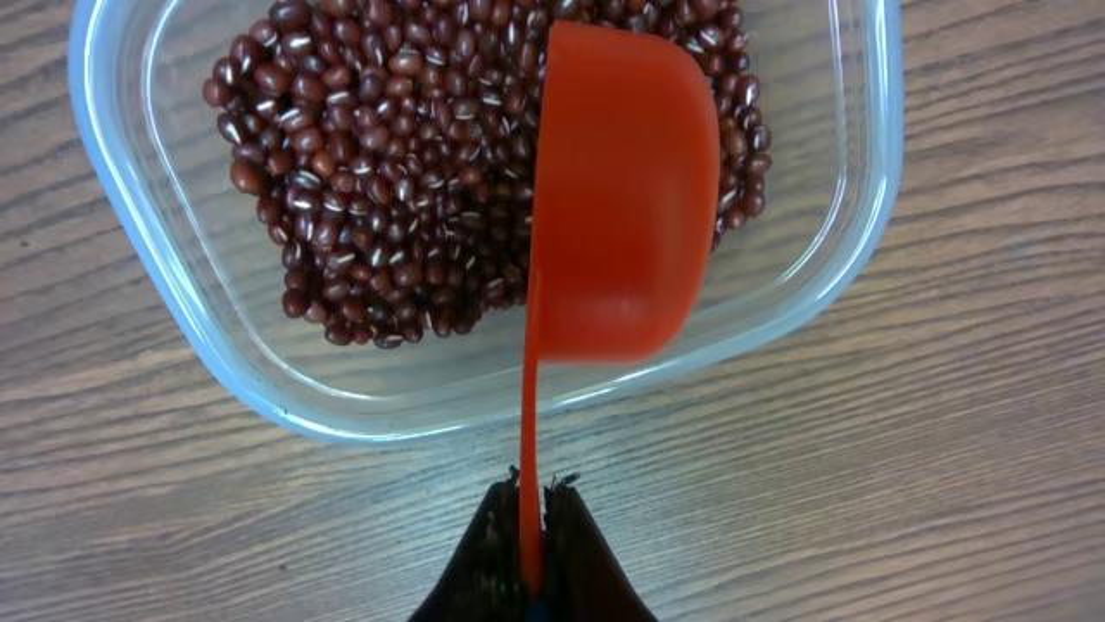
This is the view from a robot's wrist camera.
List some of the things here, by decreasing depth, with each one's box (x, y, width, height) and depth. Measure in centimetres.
clear plastic container: [69, 0, 834, 441]; 18.3 cm
dark red bean: [392, 263, 31, 26]; 15.5 cm
dark red bean: [741, 192, 24, 26]; 15.5 cm
dark red bean: [722, 128, 26, 33]; 15.2 cm
dark red bean: [749, 124, 23, 28]; 15.0 cm
dark red bean: [737, 76, 23, 29]; 14.9 cm
dark red bean: [281, 289, 30, 29]; 14.1 cm
dark red bean: [292, 126, 33, 28]; 14.0 cm
dark red bean: [266, 149, 29, 29]; 14.0 cm
dark red bean: [321, 64, 31, 26]; 13.8 cm
dark red bean: [292, 73, 34, 29]; 13.7 cm
dark red bean: [231, 142, 35, 24]; 13.5 cm
dark red bean: [230, 161, 36, 34]; 13.3 cm
dark red bean: [249, 19, 29, 29]; 12.8 cm
dark red bean: [202, 78, 31, 31]; 12.5 cm

